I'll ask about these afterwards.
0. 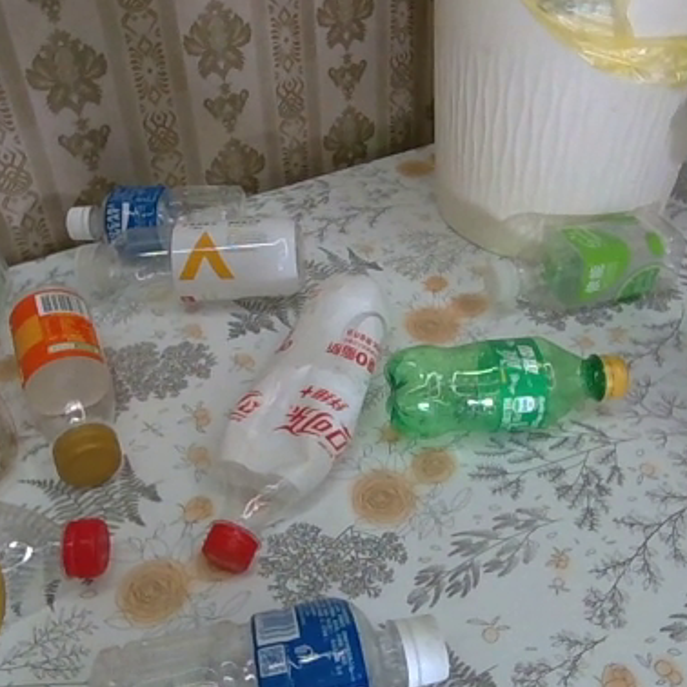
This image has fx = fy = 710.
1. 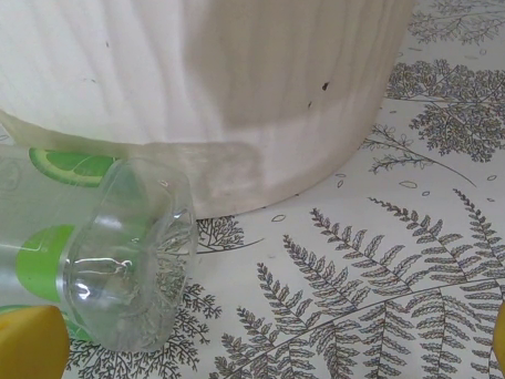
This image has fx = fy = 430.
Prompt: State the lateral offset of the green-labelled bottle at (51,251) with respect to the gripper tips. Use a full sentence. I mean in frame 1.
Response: The left/right gap between the gripper fingers and the green-labelled bottle at (51,251) measures 2.6 in to the left.

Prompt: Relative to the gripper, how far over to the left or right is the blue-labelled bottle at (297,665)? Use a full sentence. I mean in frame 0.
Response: The lateral shift required before the jaws line up with the blue-labelled bottle at (297,665) is 0.8 in to the left.

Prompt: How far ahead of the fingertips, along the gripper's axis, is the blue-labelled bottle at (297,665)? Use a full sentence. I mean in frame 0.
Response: Along the tool axis, the blue-labelled bottle at (297,665) sits beyond the tool tip by 5.3 in.

